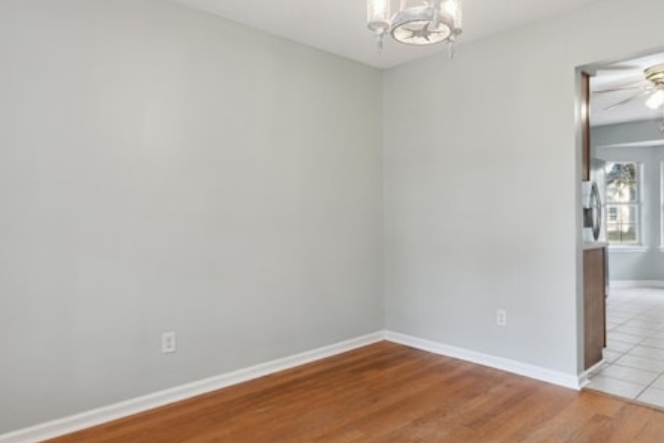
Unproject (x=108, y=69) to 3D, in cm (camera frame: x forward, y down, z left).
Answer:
(278, -89, 128)

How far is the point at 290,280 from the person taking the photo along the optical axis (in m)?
3.59

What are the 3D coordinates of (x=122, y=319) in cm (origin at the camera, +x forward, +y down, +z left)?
(283, 58, 123)

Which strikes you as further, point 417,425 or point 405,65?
point 405,65

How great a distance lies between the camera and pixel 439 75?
12.3 feet

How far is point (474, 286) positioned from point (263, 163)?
1915 millimetres

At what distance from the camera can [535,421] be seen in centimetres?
247

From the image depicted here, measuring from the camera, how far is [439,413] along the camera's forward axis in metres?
2.63

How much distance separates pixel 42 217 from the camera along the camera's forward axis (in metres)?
2.58

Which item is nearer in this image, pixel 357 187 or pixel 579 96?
pixel 579 96

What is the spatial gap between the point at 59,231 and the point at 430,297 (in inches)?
107

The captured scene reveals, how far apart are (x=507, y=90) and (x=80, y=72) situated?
277cm

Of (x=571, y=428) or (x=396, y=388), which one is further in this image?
(x=396, y=388)

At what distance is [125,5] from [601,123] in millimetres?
6662

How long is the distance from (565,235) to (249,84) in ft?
8.15

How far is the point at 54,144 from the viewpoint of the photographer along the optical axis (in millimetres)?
2610

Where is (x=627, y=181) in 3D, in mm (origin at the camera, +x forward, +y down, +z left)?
(7068, -667, -4943)

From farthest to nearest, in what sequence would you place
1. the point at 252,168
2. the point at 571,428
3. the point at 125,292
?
the point at 252,168 > the point at 125,292 > the point at 571,428

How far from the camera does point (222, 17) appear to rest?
127 inches

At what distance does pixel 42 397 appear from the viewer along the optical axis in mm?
2580

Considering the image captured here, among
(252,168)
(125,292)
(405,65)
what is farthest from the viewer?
(405,65)

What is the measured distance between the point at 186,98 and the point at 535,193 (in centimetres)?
248

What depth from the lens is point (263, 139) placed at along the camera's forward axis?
11.3ft
